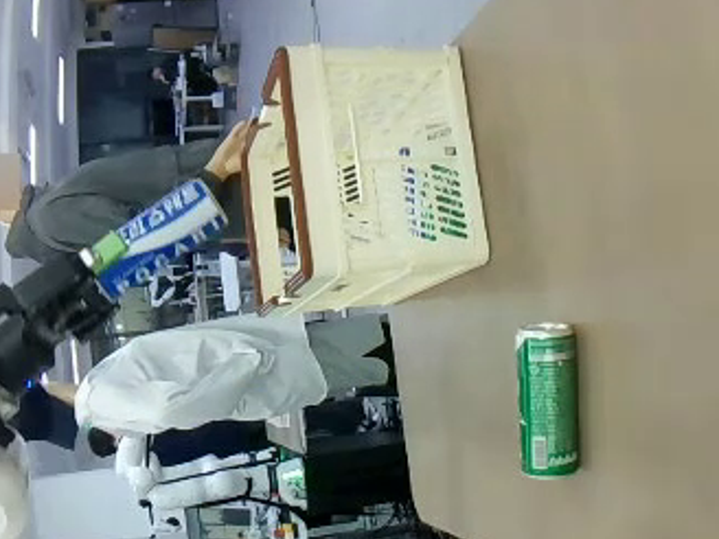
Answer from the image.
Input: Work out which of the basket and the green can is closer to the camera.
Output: The green can, I think.
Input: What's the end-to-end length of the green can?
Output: It's about 13.1 cm long.
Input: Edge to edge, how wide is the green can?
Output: Approximately 4.9 cm.
